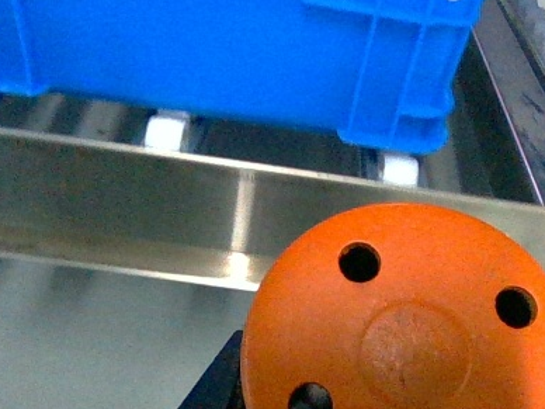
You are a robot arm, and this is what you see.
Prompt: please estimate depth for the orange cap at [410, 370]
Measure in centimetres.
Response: That's 6.8 centimetres.

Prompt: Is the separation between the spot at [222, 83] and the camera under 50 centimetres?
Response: Yes

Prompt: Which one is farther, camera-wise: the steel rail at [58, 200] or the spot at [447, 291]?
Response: The steel rail at [58, 200] is more distant.

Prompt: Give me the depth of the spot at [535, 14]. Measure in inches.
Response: It's 21.7 inches away.

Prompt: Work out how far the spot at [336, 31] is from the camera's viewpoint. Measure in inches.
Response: It's 11.8 inches away.

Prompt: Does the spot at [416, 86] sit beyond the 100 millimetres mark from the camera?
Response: Yes

